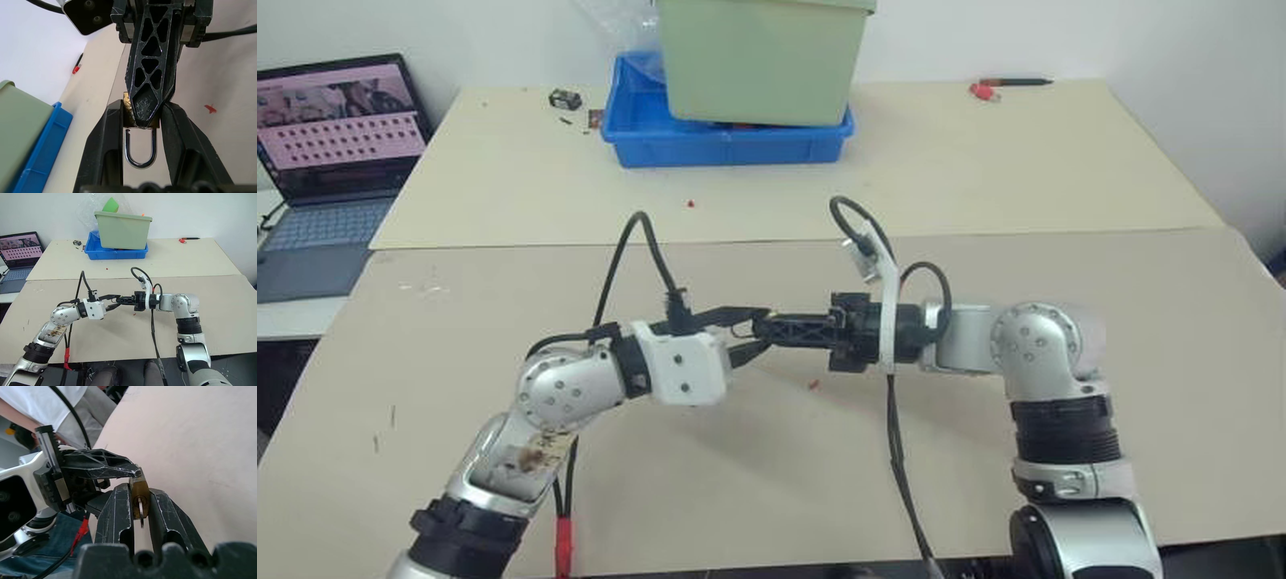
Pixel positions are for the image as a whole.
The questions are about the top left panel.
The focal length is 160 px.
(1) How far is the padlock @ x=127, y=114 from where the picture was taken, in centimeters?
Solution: Its depth is about 8.8 centimeters.
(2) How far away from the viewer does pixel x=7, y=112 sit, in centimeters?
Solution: Somewhere near 38.6 centimeters.
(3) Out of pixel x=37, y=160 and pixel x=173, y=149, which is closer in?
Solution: Should be pixel x=173, y=149.
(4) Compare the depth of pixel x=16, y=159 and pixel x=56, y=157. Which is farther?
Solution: It would be pixel x=56, y=157.
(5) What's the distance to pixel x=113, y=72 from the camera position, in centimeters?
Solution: 41.7 centimeters.
